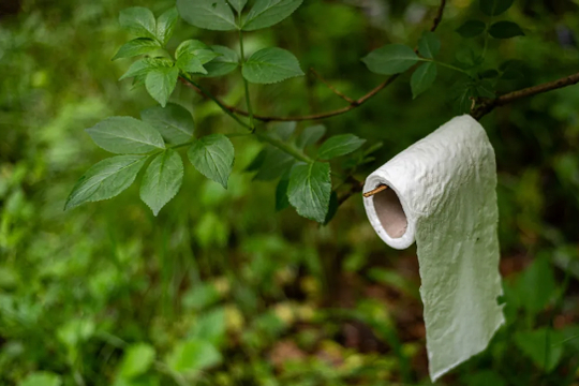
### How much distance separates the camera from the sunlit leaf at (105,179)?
Roughly 54.2 cm.

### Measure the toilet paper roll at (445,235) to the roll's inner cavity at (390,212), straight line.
Approximately 5.2 cm.

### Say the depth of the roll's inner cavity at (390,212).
It's roughly 56.4 cm from the lens.

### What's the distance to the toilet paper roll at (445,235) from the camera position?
The camera is 57.8 cm from the toilet paper roll at (445,235).

